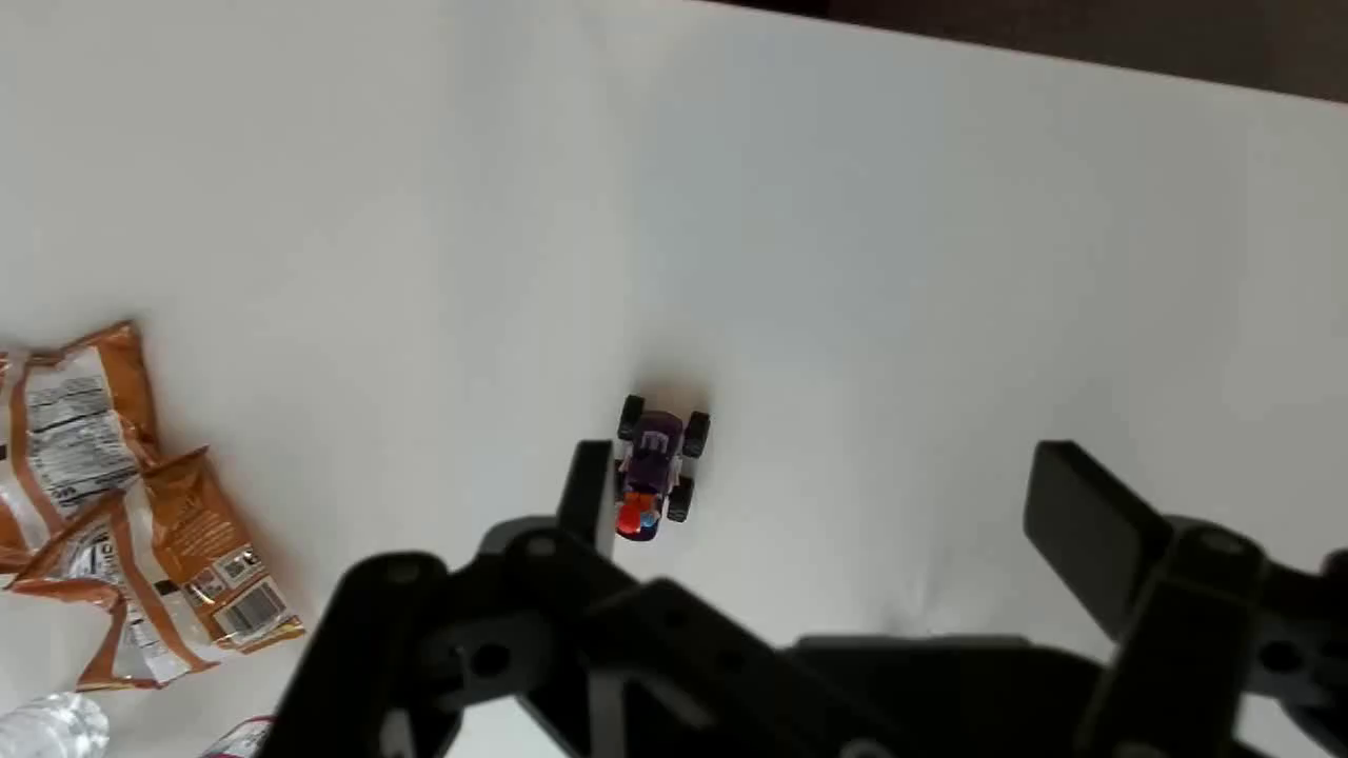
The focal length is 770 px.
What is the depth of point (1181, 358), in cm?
43.2
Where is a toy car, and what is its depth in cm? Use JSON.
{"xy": [653, 472], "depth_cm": 42.4}
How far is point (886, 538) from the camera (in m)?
0.463
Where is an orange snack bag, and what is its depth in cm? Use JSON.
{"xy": [152, 556], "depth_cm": 47.7}
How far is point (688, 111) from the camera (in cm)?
45.1
